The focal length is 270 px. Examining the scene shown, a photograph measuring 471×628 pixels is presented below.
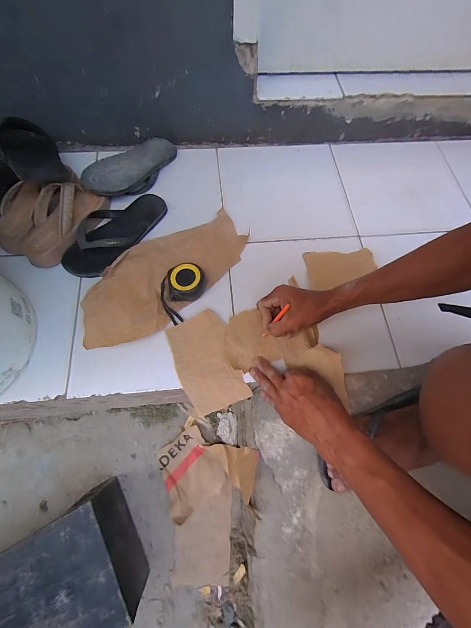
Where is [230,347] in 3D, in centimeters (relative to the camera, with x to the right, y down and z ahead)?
(-0.9, 6.2, 50.9)

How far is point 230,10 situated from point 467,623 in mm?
848

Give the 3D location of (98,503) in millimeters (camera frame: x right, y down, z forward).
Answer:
(-244, 337, 487)

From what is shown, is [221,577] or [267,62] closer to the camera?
[221,577]

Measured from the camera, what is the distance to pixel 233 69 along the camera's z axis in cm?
56.3

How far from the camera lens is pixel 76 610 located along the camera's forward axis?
421mm

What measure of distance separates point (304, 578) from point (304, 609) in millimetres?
53

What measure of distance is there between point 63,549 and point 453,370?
0.599 metres

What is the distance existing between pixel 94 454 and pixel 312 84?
1025 mm

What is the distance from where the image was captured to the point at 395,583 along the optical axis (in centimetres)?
48.6

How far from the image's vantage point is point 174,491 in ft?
1.895

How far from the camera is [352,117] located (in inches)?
26.77

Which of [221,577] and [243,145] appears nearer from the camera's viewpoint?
[221,577]

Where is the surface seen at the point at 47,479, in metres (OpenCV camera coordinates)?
(-0.398, 0.352, 0.580)

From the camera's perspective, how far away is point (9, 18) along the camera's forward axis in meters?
0.451

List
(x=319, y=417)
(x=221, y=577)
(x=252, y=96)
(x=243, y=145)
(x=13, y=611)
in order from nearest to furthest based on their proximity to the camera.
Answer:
1. (x=319, y=417)
2. (x=13, y=611)
3. (x=221, y=577)
4. (x=252, y=96)
5. (x=243, y=145)

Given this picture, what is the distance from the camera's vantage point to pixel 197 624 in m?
0.539

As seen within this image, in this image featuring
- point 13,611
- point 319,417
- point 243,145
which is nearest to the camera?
point 319,417

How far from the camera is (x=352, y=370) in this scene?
0.507 m

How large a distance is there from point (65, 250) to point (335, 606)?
2.718 feet

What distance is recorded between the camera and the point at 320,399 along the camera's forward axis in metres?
0.391

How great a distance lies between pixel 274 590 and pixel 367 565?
173 millimetres

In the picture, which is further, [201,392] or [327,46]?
[327,46]
